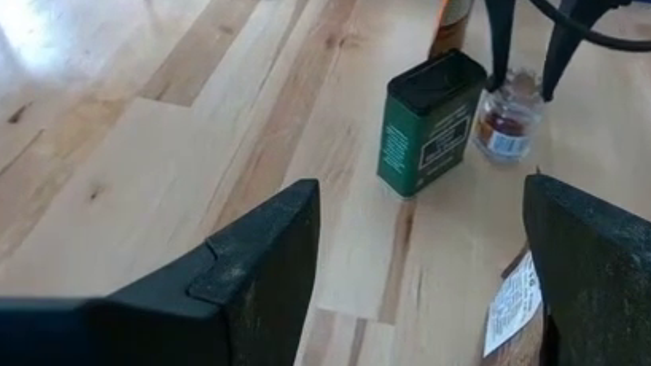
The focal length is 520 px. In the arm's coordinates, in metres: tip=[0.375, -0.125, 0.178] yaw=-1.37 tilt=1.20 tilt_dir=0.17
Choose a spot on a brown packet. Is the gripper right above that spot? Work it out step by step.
Brown packet: pixel (513, 336)
Spot straight below the gripper: below the picture
Error right in the picture ≈ 0.052 m
Error up in the picture ≈ 0.020 m
Picture right, in the arm's axes = (cos(yaw), sin(yaw)) = (cos(-1.37), sin(-1.37)) = (0.199, -0.980)
Picture up, in the arm's axes = (-sin(yaw), cos(yaw)) = (0.980, 0.199)
Move = error right * picture right + error up * picture up = 0.052 * (0.199, -0.980) + 0.020 * (0.980, 0.199) = (0.030, -0.047) m
Goal = tip + move = (0.375, -0.125) + (0.030, -0.047) = (0.405, -0.172) m
Length of the move = sqrt(0.030^2 + (-0.047)^2) = 0.056 m
Lined up (within 0.02 m)? 0.056 >= 0.02, so no
